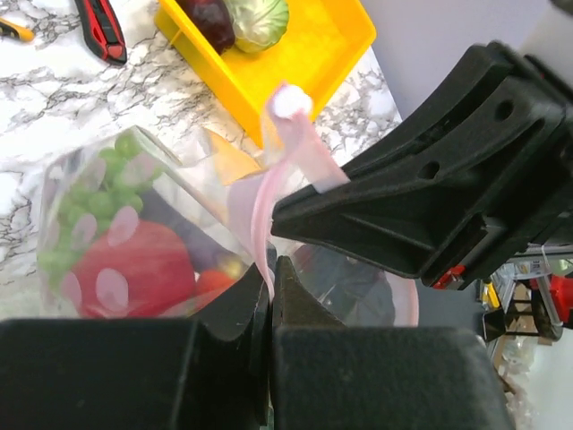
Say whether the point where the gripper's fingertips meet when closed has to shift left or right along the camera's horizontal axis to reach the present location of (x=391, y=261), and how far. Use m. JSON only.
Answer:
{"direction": "right", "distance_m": 0.060}

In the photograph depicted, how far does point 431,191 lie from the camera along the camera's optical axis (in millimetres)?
159

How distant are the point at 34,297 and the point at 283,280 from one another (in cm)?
32.8

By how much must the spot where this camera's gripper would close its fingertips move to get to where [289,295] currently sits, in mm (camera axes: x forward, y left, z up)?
(-53, -7, -2)

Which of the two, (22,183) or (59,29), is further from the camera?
(59,29)

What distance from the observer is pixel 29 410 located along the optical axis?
28 mm

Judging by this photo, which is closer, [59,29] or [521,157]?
[521,157]

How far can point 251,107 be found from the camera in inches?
17.90

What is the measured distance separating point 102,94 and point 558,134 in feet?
1.382

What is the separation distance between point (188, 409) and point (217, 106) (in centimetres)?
49.3

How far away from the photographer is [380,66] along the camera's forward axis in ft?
2.648

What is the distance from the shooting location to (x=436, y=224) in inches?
6.58

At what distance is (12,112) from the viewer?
1.101ft

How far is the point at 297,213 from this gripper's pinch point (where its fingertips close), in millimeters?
31

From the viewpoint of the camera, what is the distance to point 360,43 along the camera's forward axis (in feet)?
2.171

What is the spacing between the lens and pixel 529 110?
11.4 cm

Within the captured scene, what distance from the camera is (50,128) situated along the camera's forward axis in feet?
1.160

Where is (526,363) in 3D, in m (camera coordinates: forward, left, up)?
(2.367, -1.626, -0.982)

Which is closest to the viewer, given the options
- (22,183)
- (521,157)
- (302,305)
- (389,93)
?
(302,305)

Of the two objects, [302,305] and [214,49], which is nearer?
[302,305]

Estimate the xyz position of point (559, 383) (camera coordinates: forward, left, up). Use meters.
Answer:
(2.214, -1.723, -1.048)

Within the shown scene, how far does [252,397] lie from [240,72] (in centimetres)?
51.9

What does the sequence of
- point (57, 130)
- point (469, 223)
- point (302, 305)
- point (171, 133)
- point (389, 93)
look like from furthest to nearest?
point (389, 93)
point (171, 133)
point (57, 130)
point (469, 223)
point (302, 305)

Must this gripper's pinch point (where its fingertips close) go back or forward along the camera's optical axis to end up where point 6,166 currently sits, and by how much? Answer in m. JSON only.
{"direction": "forward", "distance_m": 0.178}

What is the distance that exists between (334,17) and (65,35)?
484 millimetres

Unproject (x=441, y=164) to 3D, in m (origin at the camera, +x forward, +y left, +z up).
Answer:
(0.139, -0.061, 0.022)
